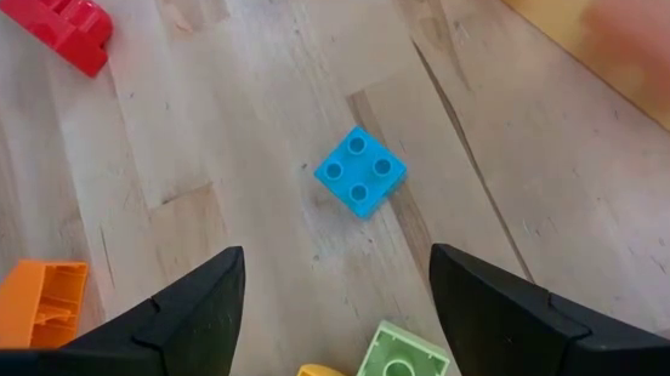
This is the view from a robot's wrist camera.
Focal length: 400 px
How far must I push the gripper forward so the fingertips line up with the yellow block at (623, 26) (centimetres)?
9.5 cm
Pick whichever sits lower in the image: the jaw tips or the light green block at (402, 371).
the light green block at (402, 371)
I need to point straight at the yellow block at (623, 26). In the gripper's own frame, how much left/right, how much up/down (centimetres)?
right: 12.9 cm and up: 6.7 cm
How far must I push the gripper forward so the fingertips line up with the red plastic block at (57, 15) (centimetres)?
16.8 cm
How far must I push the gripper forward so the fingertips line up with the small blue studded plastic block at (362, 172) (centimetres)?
8.1 cm
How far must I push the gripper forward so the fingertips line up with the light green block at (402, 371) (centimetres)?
3.6 cm
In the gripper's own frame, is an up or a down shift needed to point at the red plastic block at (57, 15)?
up
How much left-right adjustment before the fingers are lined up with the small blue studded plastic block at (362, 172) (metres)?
right: 0.014 m
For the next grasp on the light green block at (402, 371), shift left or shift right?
right
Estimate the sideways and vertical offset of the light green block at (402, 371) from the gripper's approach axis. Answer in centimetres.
right: 3.0 cm and down: 7.2 cm
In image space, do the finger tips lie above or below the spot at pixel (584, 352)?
above
